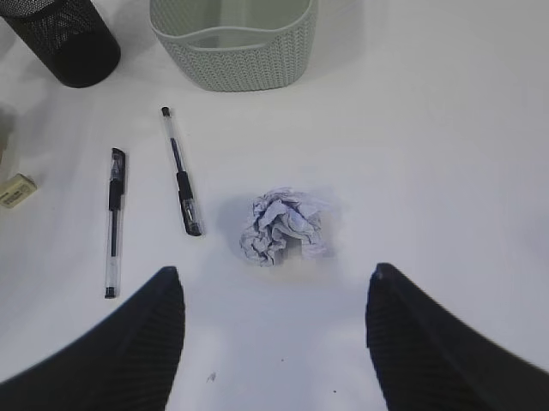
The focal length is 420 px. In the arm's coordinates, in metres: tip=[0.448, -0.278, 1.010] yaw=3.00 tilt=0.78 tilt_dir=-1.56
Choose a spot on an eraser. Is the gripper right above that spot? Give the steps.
Eraser: at (20, 186)
Where the gripper would land: (310, 315)
Offset right in the picture ≈ -0.275 m
Offset up in the picture ≈ 0.127 m
Picture right, in the arm's axes = (cos(yaw), sin(yaw)) = (cos(3.00), sin(3.00)) = (-0.990, 0.141)
Picture up, in the arm's axes = (-sin(yaw), cos(yaw)) = (-0.141, -0.990)
Move = offset right × picture right + offset up × picture up = -0.275 × (-0.990, 0.141) + 0.127 × (-0.141, -0.990) = (0.254, -0.165) m
Target = tip + move = (0.448, -0.278) + (0.254, -0.165) = (0.702, -0.443) m
Length of the move = √(0.254² + (-0.165)²) = 0.303 m
Lined up (within 0.02 m)? 0.303 ≥ 0.02, so no
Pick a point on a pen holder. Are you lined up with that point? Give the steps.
Pen holder: at (65, 32)
Where the gripper would land: (310, 315)
Offset right in the picture ≈ -0.226 m
Offset up in the picture ≈ 0.270 m
Picture right, in the arm's axes = (cos(yaw), sin(yaw)) = (cos(3.00), sin(3.00)) = (-0.990, 0.141)
Picture up, in the arm's axes = (-sin(yaw), cos(yaw)) = (-0.141, -0.990)
Move = offset right × picture right + offset up × picture up = -0.226 × (-0.990, 0.141) + 0.270 × (-0.141, -0.990) = (0.186, -0.299) m
Target = tip + move = (0.448, -0.278) + (0.186, -0.299) = (0.634, -0.577) m
Length of the move = √(0.186² + (-0.299)²) = 0.352 m
Lined up (within 0.02 m)? 0.352 ≥ 0.02, so no
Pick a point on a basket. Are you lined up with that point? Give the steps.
Basket: at (232, 44)
Where the gripper would land: (310, 315)
Offset right in the picture ≈ -0.056 m
Offset up in the picture ≈ 0.222 m
Picture right, in the arm's axes = (cos(yaw), sin(yaw)) = (cos(3.00), sin(3.00)) = (-0.990, 0.141)
Picture up, in the arm's axes = (-sin(yaw), cos(yaw)) = (-0.141, -0.990)
Move = offset right × picture right + offset up × picture up = -0.056 × (-0.990, 0.141) + 0.222 × (-0.141, -0.990) = (0.024, -0.228) m
Target = tip + move = (0.448, -0.278) + (0.024, -0.228) = (0.472, -0.506) m
Length of the move = √(0.024² + (-0.228)²) = 0.229 m
Lined up (within 0.02 m)? 0.229 ≥ 0.02, so no
